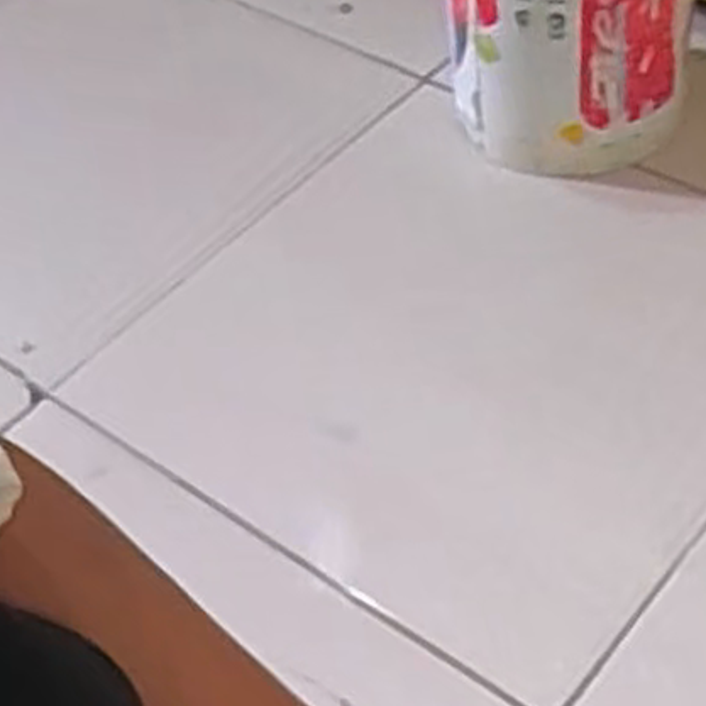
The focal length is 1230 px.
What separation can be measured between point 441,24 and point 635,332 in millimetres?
340

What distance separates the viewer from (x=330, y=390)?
824 mm

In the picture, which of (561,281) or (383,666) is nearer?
(383,666)

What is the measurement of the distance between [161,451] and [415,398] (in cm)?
17.1

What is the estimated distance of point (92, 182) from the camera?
130.3 centimetres

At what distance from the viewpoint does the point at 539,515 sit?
29.30 inches

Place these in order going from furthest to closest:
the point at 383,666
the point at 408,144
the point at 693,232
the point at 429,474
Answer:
the point at 408,144, the point at 693,232, the point at 429,474, the point at 383,666

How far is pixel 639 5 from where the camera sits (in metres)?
0.84

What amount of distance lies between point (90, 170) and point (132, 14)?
6.72 inches

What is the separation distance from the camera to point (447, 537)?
0.75 metres

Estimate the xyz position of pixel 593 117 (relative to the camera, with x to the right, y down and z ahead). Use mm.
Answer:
(175, -169, 907)

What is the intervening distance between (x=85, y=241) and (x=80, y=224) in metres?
0.03

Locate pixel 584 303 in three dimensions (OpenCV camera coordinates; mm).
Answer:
(160, -33, 851)

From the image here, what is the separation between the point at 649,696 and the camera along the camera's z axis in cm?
63.0

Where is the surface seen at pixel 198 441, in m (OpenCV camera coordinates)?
(-0.102, 0.059, 0.823)

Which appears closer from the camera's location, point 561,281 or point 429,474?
point 429,474

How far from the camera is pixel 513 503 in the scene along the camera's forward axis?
29.72 inches

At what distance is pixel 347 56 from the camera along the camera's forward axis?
1146 millimetres

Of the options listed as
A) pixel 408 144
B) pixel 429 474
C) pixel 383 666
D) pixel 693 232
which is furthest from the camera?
pixel 408 144

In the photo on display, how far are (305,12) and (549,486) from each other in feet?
1.96

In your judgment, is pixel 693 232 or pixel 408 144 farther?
pixel 408 144

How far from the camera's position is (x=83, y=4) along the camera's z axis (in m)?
1.39

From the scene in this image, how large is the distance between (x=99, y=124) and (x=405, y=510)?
2.501ft
